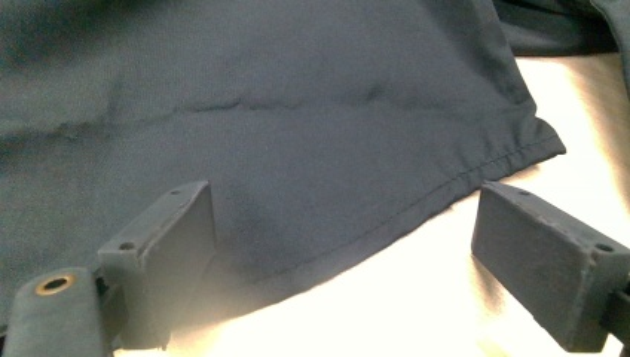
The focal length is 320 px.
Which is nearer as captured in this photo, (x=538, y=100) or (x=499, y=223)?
(x=499, y=223)

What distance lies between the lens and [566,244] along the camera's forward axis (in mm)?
61

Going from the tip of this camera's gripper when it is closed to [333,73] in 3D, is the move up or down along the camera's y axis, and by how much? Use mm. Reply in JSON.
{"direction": "up", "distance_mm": 46}

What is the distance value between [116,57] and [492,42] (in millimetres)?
132

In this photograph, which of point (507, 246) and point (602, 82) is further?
point (602, 82)

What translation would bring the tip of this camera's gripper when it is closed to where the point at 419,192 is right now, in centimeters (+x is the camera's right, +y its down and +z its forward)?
(2.4, -0.4, -1.2)

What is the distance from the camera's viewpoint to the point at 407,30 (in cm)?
12.3

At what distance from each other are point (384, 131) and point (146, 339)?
8.7 cm

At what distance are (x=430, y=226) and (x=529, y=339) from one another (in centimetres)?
4.0

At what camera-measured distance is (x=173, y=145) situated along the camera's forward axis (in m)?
0.10

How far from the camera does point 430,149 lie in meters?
0.11

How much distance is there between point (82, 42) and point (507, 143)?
149mm

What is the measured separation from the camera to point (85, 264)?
0.09 metres

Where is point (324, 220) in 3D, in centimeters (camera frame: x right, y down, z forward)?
(0.3, 1.2, 9.7)

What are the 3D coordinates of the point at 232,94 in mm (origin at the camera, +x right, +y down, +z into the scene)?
(-28, -29, 111)

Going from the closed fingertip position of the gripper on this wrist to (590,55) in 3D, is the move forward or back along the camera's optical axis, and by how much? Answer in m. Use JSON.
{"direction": "forward", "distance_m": 0.032}

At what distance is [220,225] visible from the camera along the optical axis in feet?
0.31

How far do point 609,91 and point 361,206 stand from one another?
0.12m

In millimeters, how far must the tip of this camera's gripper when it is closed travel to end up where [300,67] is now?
50

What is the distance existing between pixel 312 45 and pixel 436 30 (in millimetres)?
48

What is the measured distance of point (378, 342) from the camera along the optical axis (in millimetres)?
92

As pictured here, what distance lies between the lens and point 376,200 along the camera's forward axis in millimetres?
100

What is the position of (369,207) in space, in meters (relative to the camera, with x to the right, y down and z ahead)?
(0.017, 0.009, 0.099)

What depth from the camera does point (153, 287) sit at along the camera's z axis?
0.06 m

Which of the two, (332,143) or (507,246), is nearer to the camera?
(507,246)
